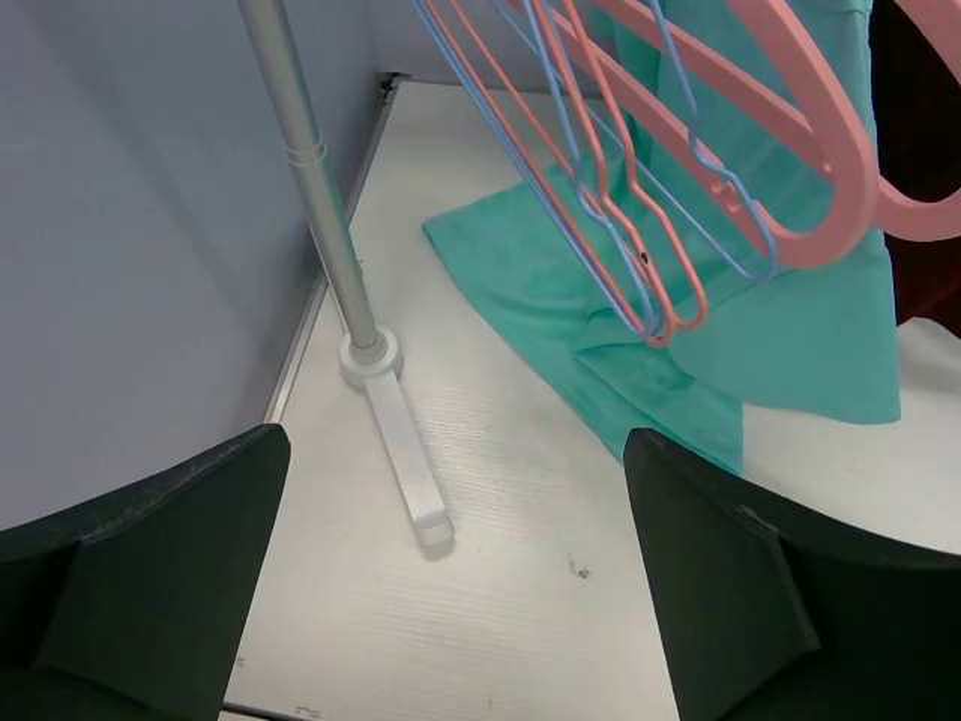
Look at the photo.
<question>Hey, is the cloth near (802, 341) within 30 in of your fingertips right now?</question>
<answer>Yep</answer>
